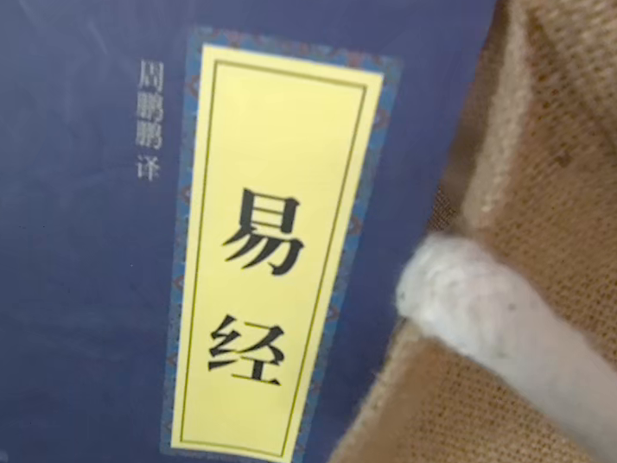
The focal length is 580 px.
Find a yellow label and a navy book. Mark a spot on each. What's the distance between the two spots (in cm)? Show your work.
Yellow label: pixel (288, 111), depth ≈ 9.1 cm
Navy book: pixel (69, 148), depth ≈ 9.7 cm
Offset in the image plane ≈ 3.6 cm
Depth offset = 9.7 − 9.1 = 0.6 cm
Straight-line distance = √(offset in the image plane² + depth offset²) = √(3.6² + 0.6²) = 3.6 cm
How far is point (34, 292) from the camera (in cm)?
10.5
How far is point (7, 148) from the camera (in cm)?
9.6
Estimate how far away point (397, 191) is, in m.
0.10
